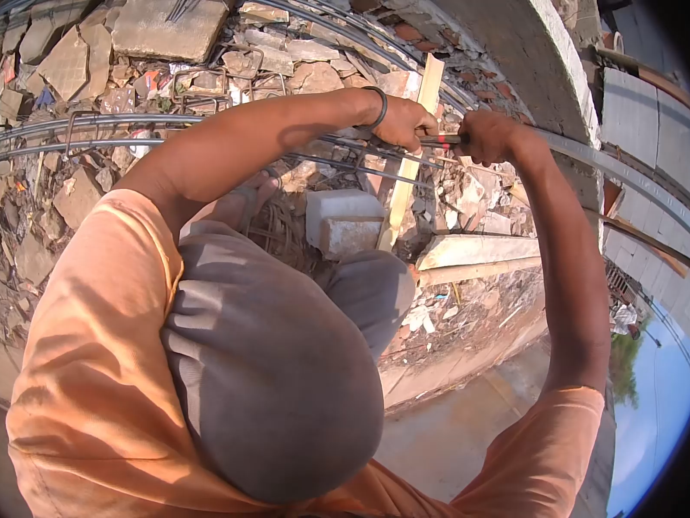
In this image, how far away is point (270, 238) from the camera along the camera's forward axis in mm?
538

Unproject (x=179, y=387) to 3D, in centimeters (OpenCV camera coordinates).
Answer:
(-7.6, 6.2, 9.6)

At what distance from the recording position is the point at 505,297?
128.1 centimetres

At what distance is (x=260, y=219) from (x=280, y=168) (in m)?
0.117

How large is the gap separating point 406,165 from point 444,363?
1.448 metres

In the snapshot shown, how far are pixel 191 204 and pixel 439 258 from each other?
685 mm

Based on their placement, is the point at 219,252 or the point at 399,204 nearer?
the point at 219,252

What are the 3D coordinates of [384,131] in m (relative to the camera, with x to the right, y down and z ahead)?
(0.049, -0.149, 0.286)

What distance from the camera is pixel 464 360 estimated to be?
170.3 cm

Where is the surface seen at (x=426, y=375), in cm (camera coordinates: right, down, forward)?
(52.2, 72.3, 148.8)

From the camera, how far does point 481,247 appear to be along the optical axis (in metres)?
0.809

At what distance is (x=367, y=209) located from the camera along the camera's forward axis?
0.531 meters

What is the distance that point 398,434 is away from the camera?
1409 millimetres

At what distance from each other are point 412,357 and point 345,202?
968 mm

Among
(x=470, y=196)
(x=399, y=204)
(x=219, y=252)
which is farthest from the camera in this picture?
(x=470, y=196)

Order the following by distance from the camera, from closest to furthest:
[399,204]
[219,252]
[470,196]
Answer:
[219,252]
[399,204]
[470,196]

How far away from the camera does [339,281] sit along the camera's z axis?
39.4cm

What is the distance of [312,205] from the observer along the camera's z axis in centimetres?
51.2

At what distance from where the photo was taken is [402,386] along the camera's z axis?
4.595ft

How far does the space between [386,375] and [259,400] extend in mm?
1273

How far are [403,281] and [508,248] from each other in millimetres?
804

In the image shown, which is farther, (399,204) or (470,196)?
(470,196)
